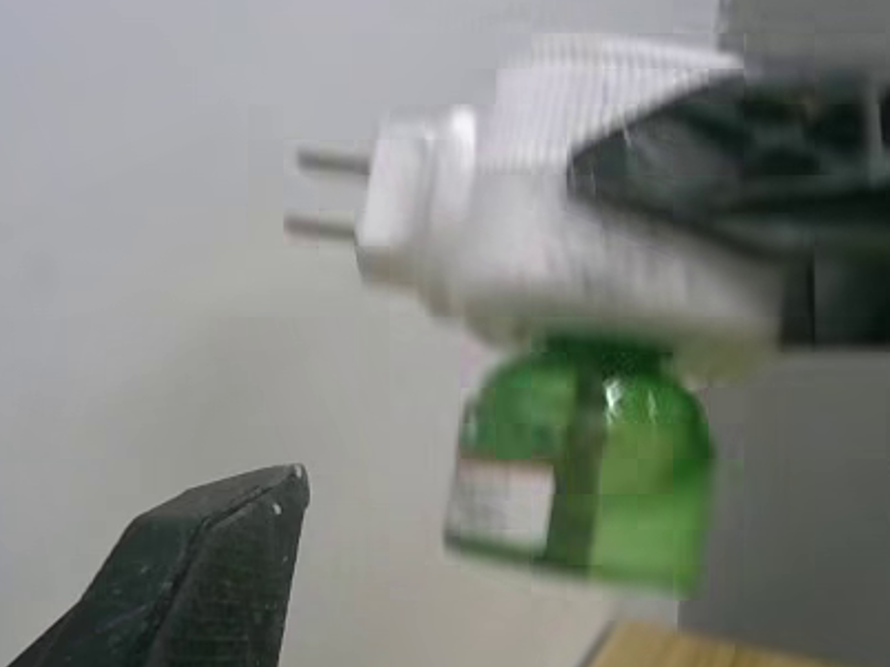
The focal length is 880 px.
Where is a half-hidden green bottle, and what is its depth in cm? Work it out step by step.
Location: (583, 477)
Endpoints: (460, 433), (711, 478)
Apparent span = √((711 - 460)² + (478 - 433)²) = 255 px
True span ≈ 3.7 cm
Depth = focal length · true span / apparent span = 880 · 3.7 / 255 = 12.8 cm
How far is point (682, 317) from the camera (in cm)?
11.6
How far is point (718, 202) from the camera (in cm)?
10.5
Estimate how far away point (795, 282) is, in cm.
12.3
